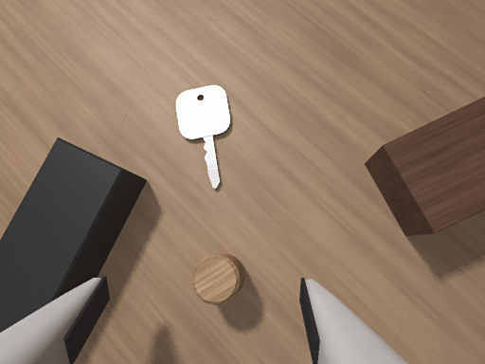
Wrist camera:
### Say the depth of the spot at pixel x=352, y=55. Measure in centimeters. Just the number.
18.2

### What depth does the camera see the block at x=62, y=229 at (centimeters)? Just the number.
15.2

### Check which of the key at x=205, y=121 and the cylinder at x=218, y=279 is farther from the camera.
key

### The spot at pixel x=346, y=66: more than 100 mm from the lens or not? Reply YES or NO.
YES.

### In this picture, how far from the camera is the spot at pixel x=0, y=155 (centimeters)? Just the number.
19.5

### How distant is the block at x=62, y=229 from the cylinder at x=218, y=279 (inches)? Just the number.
2.9

